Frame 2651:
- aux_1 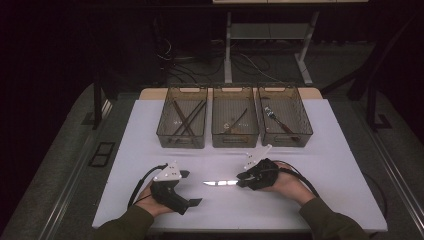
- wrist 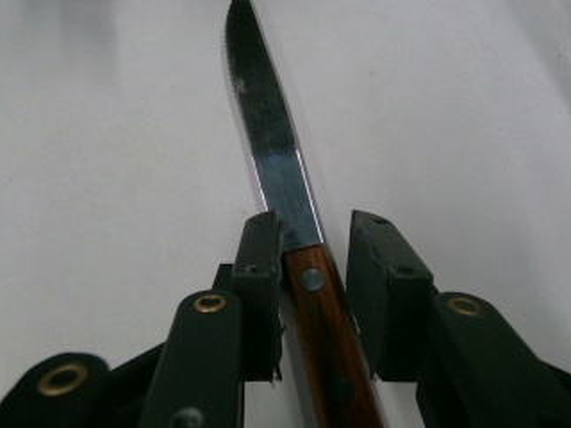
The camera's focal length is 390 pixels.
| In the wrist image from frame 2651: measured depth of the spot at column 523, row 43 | 5.6 in |
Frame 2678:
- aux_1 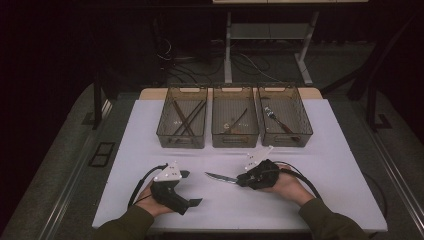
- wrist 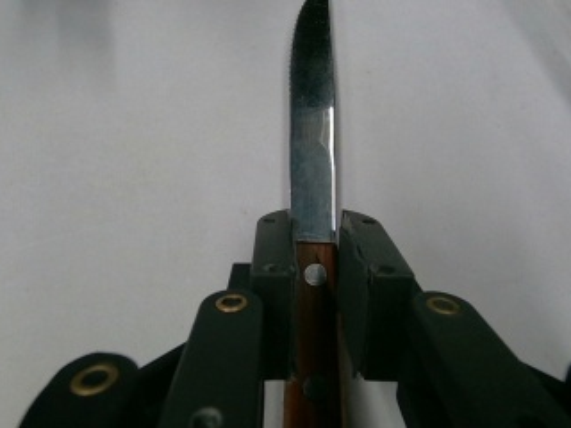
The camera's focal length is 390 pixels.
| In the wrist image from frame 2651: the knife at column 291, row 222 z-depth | 3.6 in |
